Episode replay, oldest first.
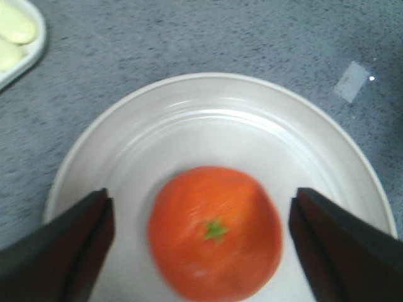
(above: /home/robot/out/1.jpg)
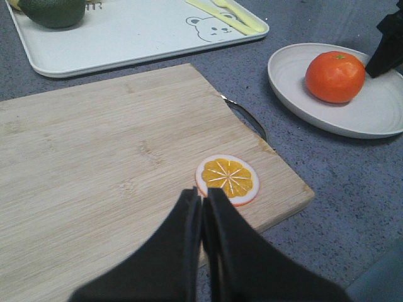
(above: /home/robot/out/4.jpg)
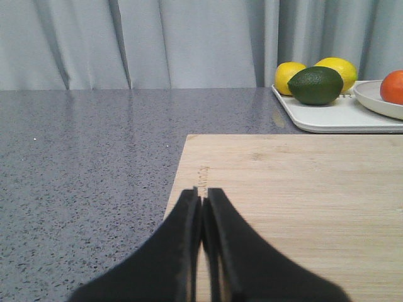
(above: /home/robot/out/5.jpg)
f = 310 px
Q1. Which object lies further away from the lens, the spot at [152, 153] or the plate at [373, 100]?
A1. the plate at [373, 100]

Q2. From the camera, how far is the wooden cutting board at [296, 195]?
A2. about 10.0 inches

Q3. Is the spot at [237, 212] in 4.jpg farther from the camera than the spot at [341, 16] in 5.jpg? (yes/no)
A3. no

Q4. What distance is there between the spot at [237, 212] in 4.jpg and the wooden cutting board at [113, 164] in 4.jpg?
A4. about 8.1 inches

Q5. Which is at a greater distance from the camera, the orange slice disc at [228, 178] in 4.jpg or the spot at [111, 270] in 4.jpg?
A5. the orange slice disc at [228, 178] in 4.jpg

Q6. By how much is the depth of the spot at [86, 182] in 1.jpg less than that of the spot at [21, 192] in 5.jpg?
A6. 4.7 inches

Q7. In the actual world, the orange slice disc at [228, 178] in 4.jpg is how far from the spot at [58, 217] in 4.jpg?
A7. about 5.6 inches

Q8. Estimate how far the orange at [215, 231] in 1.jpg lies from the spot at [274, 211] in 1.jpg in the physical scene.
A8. about 1.3 inches

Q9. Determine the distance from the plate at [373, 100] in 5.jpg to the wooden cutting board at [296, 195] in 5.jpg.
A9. about 11.4 inches

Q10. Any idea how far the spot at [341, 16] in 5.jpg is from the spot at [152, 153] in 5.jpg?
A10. about 20.6 inches

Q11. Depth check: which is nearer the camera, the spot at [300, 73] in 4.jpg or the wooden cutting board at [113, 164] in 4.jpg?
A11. the wooden cutting board at [113, 164] in 4.jpg

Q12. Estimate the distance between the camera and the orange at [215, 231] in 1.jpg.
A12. about 5.4 inches

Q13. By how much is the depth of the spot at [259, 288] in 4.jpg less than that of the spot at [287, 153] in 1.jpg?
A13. 6.3 inches

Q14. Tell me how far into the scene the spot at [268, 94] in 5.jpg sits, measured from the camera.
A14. about 24.5 inches

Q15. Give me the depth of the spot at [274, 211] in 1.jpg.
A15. about 6.0 inches

